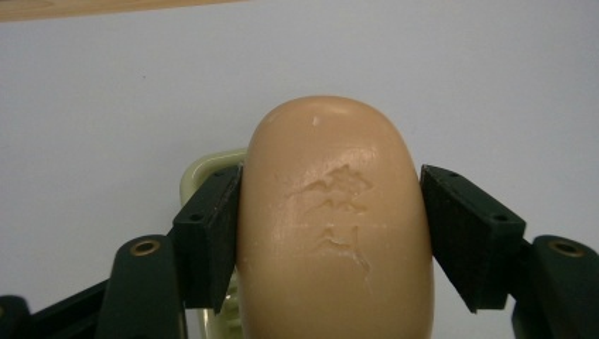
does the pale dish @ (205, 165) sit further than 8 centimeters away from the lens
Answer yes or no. yes
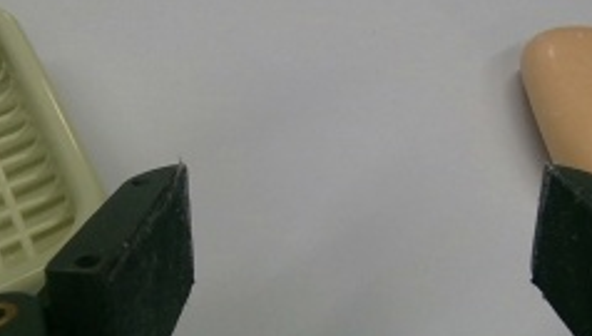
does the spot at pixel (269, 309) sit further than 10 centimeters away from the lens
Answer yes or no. yes
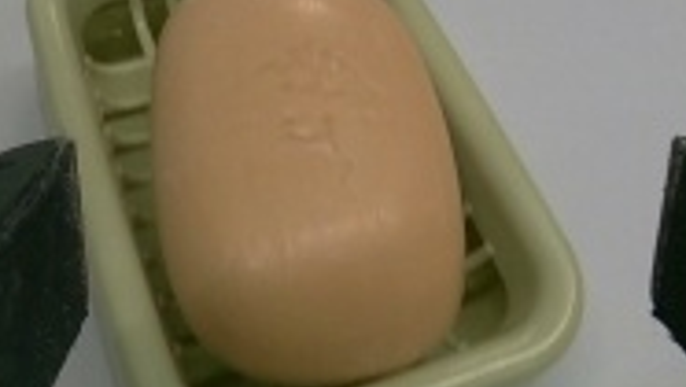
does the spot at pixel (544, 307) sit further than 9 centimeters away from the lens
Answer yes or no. yes
